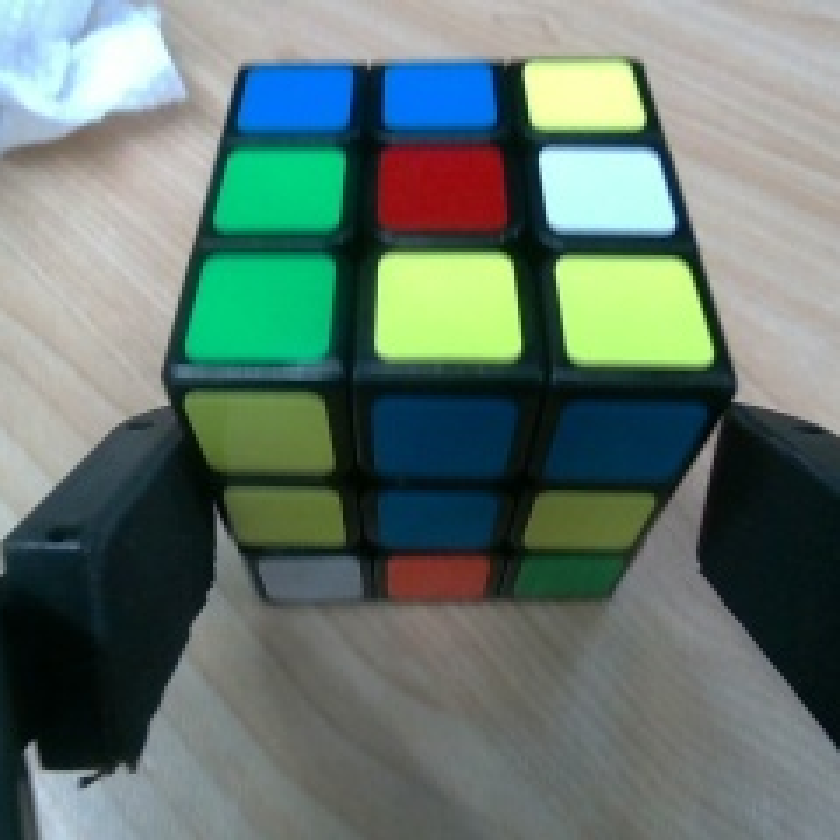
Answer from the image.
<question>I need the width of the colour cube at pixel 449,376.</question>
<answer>It's about 50 millimetres across.</answer>
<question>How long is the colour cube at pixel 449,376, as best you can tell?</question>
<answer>It's 73 millimetres long.</answer>
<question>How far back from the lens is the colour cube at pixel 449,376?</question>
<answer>Maybe 67 millimetres.</answer>
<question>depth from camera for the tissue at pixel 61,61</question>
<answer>That's 175 millimetres.</answer>
